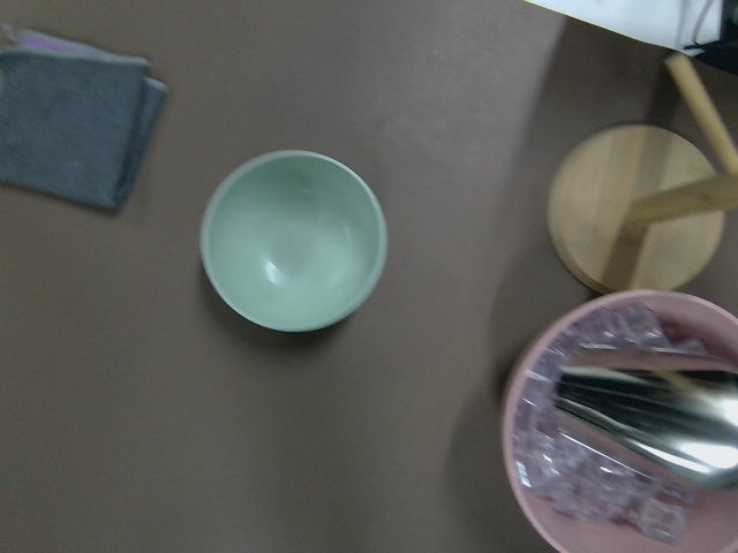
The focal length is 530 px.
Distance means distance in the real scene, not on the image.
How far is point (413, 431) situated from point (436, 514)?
0.072 meters

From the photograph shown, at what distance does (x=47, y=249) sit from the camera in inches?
17.54

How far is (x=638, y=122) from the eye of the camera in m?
0.467

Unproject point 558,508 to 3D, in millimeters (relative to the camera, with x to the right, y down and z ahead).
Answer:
(142, 176, 401)

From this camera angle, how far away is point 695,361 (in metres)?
0.389

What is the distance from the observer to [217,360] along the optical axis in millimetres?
448

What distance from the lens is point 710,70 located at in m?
0.471

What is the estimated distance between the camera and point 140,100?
44.3 centimetres

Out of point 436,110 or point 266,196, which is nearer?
point 266,196

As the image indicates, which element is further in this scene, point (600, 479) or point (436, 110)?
point (436, 110)

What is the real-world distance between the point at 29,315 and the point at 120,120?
0.588 feet

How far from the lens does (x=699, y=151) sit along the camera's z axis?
1.516ft

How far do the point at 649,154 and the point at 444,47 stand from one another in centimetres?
20.0

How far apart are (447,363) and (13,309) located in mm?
367

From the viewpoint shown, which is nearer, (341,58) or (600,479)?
(600,479)

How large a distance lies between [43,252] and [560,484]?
0.453 metres

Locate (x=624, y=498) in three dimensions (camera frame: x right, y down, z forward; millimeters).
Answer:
(192, 170, 403)

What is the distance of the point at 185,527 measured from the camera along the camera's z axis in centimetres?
44.2

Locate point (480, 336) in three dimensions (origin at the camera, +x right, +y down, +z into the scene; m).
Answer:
(0.094, 0.053, 0.457)

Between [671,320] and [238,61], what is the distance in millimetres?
411

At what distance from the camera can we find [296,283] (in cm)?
43.5
